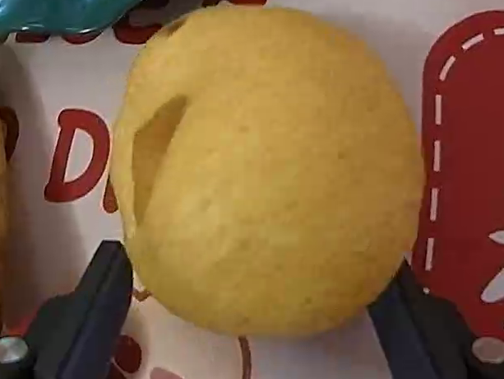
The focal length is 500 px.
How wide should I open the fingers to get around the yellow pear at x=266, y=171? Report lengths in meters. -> My estimate is 0.057 m.
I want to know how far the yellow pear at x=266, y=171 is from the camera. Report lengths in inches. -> The depth is 3.0 in.
